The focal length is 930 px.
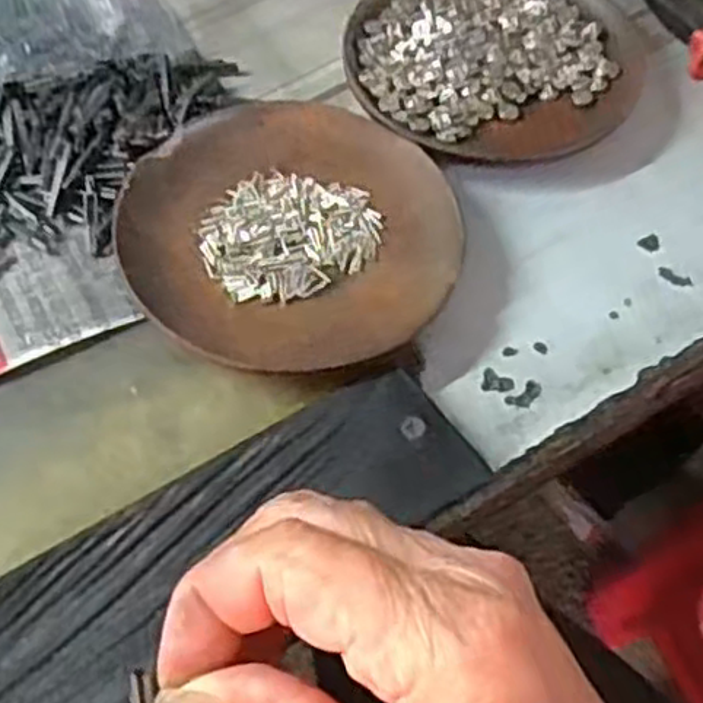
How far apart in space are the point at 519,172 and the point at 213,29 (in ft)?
0.49

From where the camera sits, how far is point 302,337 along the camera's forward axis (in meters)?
0.30

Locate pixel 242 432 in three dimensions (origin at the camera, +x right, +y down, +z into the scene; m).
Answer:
(-0.034, 0.025, 0.292)

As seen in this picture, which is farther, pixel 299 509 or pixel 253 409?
pixel 253 409

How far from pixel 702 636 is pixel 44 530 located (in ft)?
2.03

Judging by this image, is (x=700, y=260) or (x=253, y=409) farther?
(x=700, y=260)

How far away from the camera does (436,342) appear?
1.032 ft

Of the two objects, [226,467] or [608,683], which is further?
[608,683]

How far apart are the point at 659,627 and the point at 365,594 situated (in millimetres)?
716

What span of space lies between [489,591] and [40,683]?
134mm

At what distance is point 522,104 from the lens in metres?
0.36

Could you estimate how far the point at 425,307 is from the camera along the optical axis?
303 mm

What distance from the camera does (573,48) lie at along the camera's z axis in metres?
0.37

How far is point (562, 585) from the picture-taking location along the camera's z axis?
97.3 centimetres

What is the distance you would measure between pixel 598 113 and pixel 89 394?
8.60 inches

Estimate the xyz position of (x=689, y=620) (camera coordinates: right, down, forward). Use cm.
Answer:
(26.4, 21.1, 76.5)

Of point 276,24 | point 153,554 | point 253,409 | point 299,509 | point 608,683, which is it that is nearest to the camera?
point 299,509

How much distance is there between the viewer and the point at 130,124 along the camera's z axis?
34.2cm

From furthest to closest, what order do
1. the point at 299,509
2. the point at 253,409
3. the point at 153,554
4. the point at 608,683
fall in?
the point at 608,683 → the point at 253,409 → the point at 153,554 → the point at 299,509

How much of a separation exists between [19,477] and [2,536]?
0.75 inches

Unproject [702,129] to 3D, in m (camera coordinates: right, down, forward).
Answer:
(0.135, -0.086, 0.366)

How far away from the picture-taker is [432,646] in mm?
168

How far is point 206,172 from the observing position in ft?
1.09
